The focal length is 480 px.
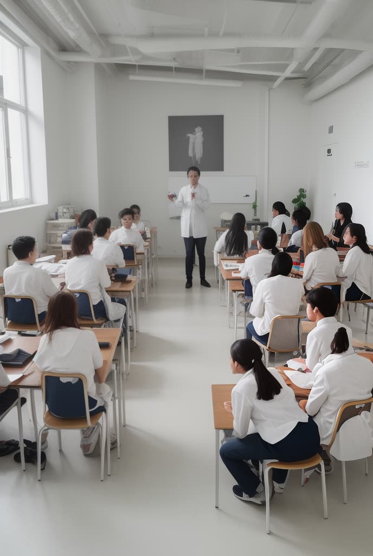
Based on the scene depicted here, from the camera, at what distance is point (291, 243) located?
22.5ft

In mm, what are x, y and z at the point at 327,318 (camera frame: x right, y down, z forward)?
(868, 253, 2955)

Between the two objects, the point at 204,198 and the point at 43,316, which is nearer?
the point at 43,316

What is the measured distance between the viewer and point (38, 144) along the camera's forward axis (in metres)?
7.65

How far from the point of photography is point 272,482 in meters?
2.69

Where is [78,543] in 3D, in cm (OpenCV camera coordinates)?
(-54, 132, 238)

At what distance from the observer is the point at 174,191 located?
10523 mm

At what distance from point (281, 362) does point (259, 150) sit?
6.99 metres

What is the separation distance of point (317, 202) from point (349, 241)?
4800 millimetres

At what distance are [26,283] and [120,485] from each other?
6.31 feet

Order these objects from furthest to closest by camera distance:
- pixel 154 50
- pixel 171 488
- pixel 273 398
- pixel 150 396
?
pixel 154 50, pixel 150 396, pixel 171 488, pixel 273 398

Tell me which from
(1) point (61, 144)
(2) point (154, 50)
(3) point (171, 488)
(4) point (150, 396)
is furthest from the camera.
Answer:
(1) point (61, 144)

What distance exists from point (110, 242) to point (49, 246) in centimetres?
289

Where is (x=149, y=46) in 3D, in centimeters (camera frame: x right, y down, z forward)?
(-51, -325, 674)

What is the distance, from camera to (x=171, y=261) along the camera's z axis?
10.4 metres

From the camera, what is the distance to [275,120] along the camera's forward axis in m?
10.2

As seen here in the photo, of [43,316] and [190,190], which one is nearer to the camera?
[43,316]

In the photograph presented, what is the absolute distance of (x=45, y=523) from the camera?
8.24 ft

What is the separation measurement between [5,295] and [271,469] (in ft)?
8.35

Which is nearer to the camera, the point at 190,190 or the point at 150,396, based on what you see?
the point at 150,396

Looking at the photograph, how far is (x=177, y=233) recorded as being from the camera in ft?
35.1

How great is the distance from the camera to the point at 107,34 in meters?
7.66

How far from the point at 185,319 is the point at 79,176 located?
4305mm
